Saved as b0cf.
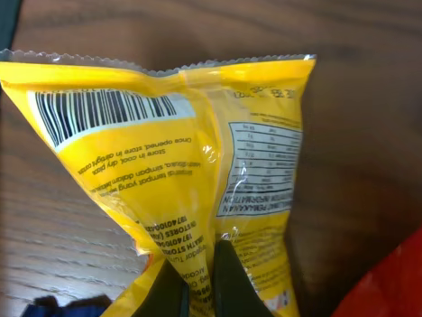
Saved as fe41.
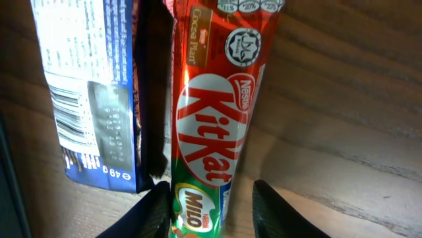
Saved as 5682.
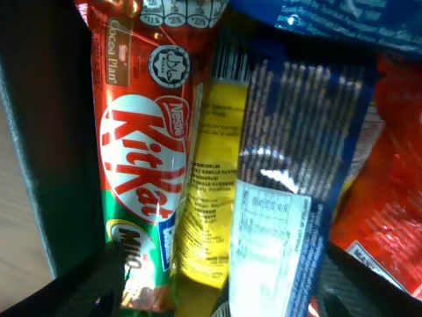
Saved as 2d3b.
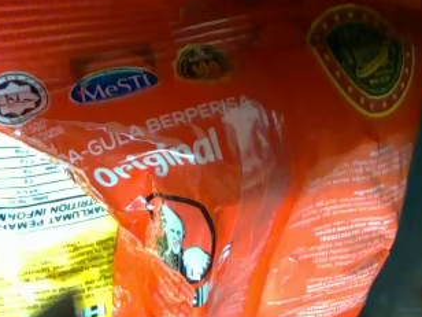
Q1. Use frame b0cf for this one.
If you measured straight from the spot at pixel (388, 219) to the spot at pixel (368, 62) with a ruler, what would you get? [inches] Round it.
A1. About 3 inches

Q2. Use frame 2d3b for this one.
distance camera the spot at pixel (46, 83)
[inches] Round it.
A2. About 3 inches

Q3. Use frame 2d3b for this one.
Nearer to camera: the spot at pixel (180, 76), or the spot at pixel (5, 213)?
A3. The spot at pixel (180, 76)

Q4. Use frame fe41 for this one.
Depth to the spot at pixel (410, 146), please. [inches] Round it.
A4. About 3 inches

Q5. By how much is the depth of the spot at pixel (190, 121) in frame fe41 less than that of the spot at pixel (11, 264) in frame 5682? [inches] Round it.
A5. 7 inches

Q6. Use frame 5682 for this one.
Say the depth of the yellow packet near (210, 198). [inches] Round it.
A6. About 4 inches

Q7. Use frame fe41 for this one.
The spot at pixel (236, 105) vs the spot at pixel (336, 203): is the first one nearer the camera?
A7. Yep

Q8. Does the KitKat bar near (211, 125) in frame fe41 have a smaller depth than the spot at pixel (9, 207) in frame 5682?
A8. Yep

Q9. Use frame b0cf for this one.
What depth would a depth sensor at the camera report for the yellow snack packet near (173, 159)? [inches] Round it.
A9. About 3 inches

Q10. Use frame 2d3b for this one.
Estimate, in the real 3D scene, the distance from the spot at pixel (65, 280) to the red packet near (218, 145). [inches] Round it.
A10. About 3 inches

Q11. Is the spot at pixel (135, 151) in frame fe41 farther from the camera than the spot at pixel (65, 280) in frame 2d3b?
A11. Nope

